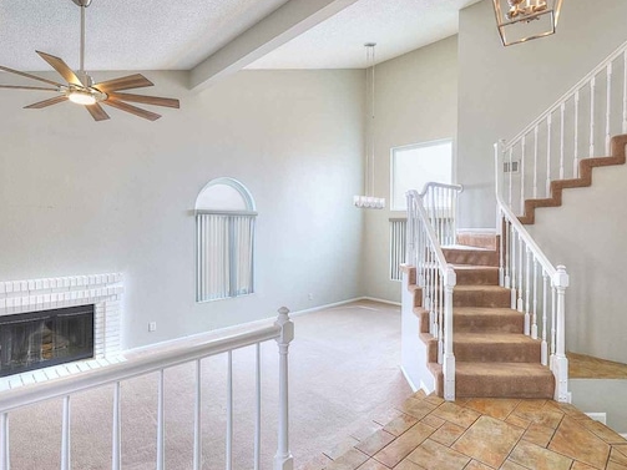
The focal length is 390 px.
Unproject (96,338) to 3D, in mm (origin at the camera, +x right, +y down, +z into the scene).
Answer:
(-2670, 1272, 4861)

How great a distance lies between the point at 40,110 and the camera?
4.45 m

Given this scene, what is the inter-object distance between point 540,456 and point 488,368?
0.88 metres

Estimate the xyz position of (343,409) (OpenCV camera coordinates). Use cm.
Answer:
(27, 160, 363)

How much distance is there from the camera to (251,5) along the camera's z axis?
3.57 m

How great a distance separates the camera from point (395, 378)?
428 cm

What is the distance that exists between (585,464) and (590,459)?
0.07 m

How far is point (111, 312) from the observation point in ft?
16.3

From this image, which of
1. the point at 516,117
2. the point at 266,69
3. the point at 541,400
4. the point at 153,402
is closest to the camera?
the point at 541,400

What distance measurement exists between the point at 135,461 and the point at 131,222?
3.17 m

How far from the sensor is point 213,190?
6.08m

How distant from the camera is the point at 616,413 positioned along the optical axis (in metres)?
3.18

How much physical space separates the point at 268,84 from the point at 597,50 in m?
4.64

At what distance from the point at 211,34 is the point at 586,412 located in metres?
4.93

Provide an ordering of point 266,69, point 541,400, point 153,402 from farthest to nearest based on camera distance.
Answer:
point 266,69 → point 153,402 → point 541,400

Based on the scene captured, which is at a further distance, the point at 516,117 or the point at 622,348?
the point at 516,117

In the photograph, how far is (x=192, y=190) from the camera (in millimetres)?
5730

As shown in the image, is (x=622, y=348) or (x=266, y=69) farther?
(x=266, y=69)

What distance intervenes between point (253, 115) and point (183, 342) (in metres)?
3.70

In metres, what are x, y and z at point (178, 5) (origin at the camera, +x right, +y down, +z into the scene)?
(-1.13, -1.93, 3.27)

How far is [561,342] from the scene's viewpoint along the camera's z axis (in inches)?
120

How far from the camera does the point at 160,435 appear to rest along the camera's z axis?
5.32 ft

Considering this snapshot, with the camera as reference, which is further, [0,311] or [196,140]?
[196,140]
